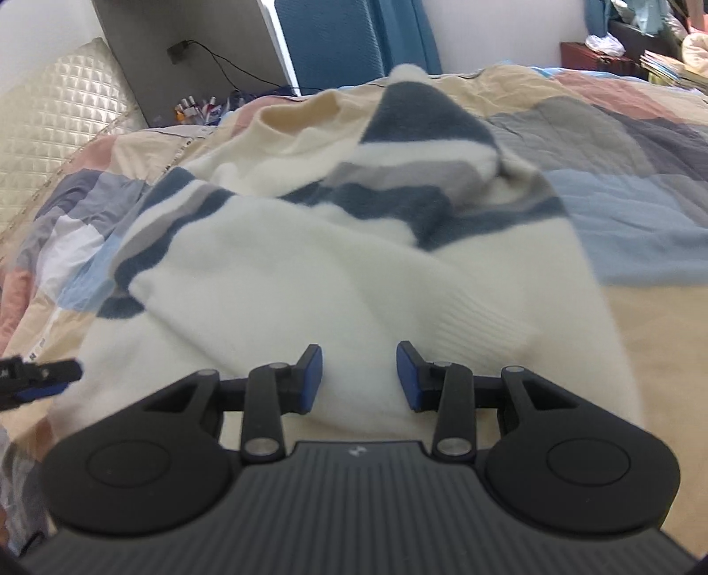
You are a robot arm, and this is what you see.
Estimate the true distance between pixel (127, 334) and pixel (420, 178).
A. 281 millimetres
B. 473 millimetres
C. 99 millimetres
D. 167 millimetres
A

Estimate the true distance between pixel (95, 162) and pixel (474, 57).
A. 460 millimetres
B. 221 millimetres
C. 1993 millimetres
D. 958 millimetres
C

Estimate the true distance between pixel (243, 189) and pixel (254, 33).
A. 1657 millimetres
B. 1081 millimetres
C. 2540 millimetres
B

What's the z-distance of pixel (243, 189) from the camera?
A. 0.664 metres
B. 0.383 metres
B

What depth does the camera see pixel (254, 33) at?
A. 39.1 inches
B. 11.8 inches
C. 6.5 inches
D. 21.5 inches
A

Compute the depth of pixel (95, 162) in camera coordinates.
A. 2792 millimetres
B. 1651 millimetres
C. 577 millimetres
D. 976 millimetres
C

